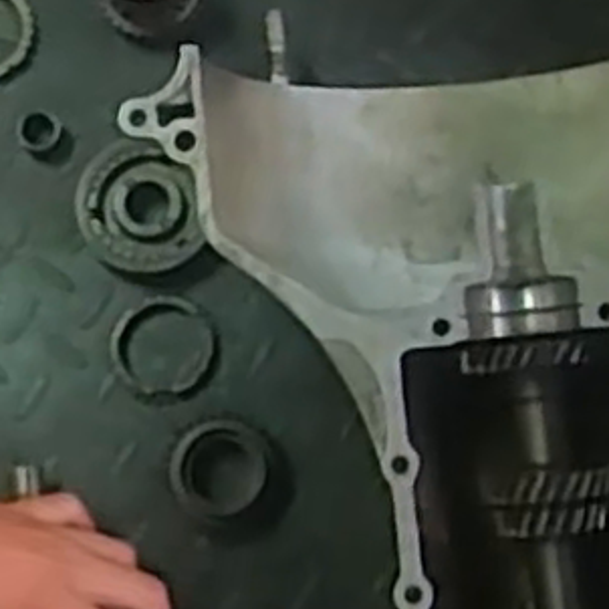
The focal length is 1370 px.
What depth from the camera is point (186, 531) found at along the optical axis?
674mm

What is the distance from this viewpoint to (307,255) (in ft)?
2.181

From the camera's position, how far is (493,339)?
0.597m

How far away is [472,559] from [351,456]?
0.078 metres

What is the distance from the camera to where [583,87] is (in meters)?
0.691

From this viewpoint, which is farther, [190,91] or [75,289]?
[75,289]

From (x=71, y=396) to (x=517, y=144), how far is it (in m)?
0.261

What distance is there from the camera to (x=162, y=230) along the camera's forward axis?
68.2cm

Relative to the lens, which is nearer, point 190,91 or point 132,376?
point 190,91

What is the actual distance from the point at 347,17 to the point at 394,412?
10.36 inches

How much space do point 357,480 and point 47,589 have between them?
6.83 inches

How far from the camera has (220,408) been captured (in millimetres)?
686

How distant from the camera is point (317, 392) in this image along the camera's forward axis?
0.687 metres

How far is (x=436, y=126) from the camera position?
2.313ft

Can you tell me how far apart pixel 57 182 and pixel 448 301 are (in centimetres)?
23.3

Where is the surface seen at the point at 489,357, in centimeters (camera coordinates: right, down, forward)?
(8.1, 2.3, 60.0)

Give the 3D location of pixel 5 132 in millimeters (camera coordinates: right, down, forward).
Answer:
(-155, -89, 708)

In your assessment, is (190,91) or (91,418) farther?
(91,418)

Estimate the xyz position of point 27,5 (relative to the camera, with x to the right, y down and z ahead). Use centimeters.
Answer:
(-14.6, -15.8, 72.0)

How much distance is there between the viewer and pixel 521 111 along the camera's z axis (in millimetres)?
704

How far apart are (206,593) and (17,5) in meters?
0.320
